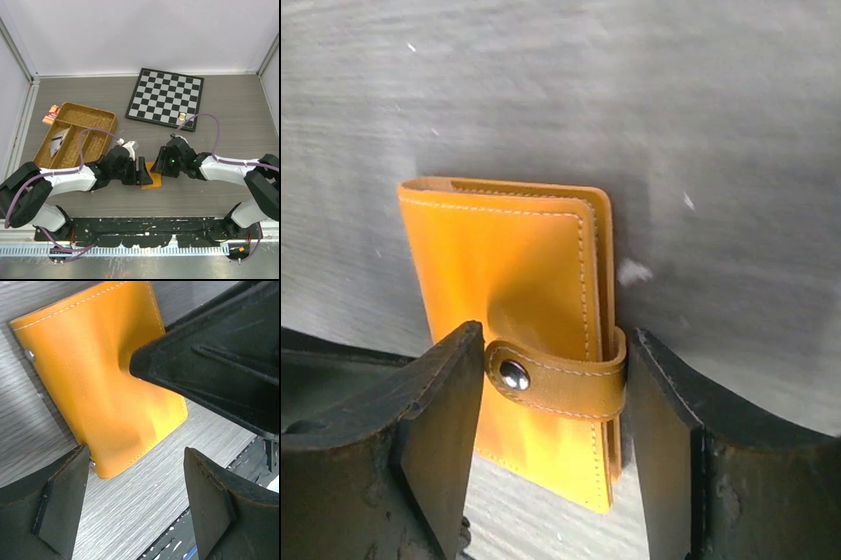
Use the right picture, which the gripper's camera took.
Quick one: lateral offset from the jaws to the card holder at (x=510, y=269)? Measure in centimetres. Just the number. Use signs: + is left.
1.2

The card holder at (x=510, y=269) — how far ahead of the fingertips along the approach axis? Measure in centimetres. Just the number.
1.1

